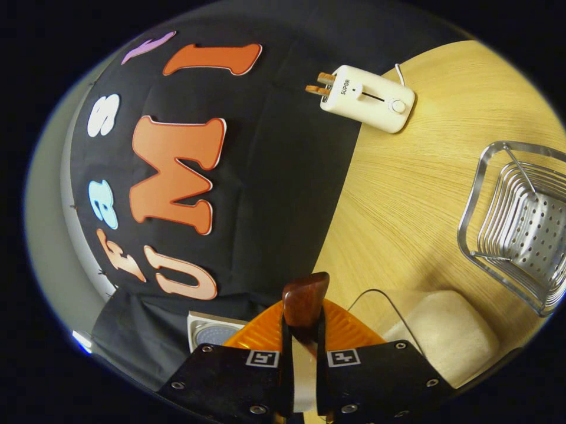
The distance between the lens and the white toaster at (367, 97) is 249 millimetres.
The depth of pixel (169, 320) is 772 millimetres.
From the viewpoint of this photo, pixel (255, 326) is 89 millimetres away.
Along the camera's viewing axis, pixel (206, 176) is 469 millimetres out.
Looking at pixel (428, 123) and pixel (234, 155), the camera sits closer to pixel (428, 123).
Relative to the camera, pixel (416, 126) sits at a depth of 264 millimetres.
